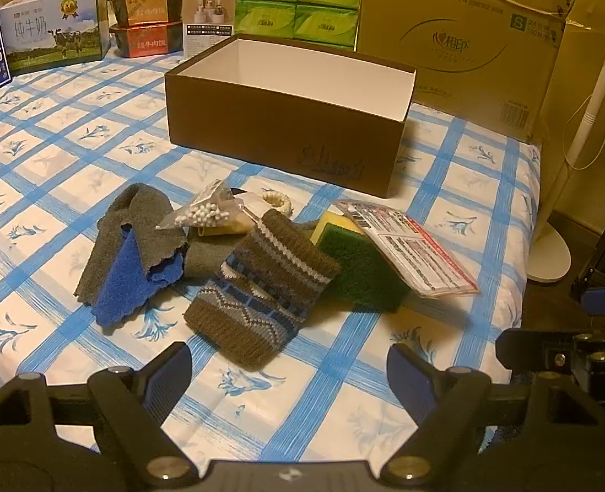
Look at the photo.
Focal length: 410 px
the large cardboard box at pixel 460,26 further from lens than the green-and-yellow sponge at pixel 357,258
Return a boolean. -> True
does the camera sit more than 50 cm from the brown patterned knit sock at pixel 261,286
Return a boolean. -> False
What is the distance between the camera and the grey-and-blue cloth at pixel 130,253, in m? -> Somewhere near 0.396 m.
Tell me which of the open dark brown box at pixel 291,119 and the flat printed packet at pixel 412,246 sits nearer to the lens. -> That's the flat printed packet.
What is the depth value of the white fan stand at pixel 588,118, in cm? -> Depth: 88.2 cm.
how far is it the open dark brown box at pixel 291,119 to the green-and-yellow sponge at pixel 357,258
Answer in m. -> My estimate is 0.239 m.
